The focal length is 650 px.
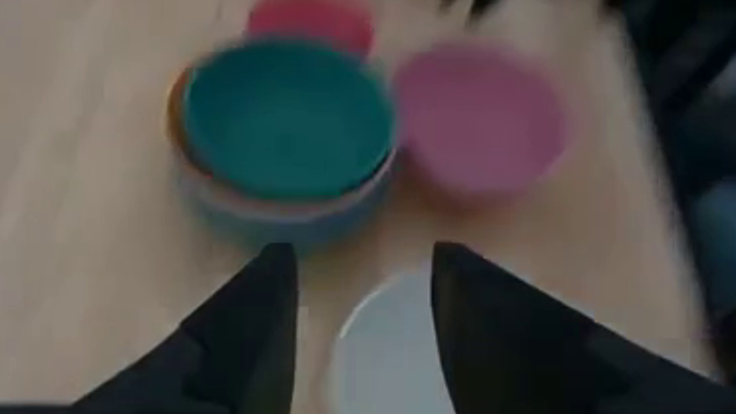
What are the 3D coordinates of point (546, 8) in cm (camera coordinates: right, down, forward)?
(19.5, -21.9, 71.4)

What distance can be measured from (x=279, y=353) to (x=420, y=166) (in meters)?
0.43

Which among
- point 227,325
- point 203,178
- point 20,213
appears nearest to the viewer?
point 227,325

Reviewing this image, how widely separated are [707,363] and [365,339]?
275mm

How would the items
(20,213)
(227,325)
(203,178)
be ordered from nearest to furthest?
(227,325) < (203,178) < (20,213)

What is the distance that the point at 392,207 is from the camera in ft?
1.79

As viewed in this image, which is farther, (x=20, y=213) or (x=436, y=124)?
(x=436, y=124)

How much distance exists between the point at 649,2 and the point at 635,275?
1.184ft

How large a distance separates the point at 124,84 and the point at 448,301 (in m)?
0.55

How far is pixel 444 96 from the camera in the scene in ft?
1.90

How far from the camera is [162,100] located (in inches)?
22.41

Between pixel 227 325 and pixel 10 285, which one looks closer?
pixel 227 325

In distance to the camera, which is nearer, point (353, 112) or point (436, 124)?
point (353, 112)

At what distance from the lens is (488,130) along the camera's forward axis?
581mm

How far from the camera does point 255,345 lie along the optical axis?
0.228 ft

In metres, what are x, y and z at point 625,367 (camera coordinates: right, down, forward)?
(0.026, 0.016, 0.069)

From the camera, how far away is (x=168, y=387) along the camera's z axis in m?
0.06

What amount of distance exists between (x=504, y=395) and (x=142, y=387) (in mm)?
43

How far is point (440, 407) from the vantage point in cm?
45.8

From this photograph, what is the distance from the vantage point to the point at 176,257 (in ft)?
1.61

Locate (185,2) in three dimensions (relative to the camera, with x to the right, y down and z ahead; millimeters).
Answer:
(-189, -211, 641)

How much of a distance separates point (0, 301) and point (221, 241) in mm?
166

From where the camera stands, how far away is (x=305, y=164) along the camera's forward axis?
0.48 metres
